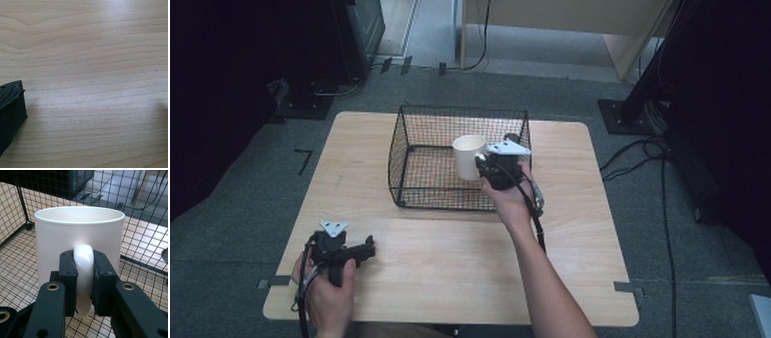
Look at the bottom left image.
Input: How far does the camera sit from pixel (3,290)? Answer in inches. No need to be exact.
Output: 9 in or so.
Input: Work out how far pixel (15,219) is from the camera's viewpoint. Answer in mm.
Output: Approximately 356 mm.
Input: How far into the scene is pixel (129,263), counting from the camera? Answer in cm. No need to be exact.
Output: 28 cm from the camera.
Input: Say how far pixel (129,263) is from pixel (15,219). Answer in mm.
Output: Around 278 mm.
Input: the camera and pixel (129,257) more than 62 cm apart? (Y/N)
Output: N.
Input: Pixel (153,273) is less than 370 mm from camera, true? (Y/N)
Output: Y.
